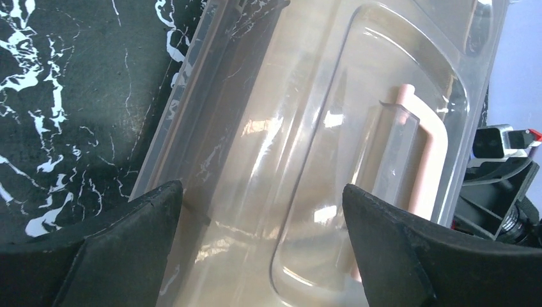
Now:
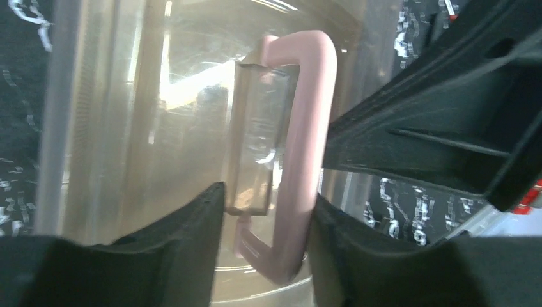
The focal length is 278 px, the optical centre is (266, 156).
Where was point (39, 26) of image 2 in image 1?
[170, 29]
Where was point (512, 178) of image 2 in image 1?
moved
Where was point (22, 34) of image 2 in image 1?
[153, 30]
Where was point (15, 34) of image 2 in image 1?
[147, 28]
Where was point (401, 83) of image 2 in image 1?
moved
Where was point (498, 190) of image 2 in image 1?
moved
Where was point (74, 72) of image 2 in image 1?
[179, 74]
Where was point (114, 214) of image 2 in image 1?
hidden
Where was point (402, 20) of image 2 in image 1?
hidden
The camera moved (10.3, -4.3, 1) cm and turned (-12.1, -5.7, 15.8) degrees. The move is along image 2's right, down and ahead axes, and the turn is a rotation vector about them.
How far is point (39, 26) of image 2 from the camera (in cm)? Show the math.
In image 1: (170, 29)
Lens distortion: small
With the camera's turn undone = (170, 29) rotated by (12.1, 5.7, -15.8) degrees = (149, -12)
Shift in x = 149 - 39 = 110 px
Pixels from centre = 149 - 266 = -117 px
Depth = (focal length · move right - pixels from centre · move ahead) / shift = (278 · 10.3 - (-117) · 1) / 110 = (2863.4 - (-117)) / 110 = 2980.4 / 110 = 27.1 cm
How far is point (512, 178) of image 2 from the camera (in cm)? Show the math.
In image 1: it moved, so can't triangulate
Depth by eye ≈ 11.5 cm
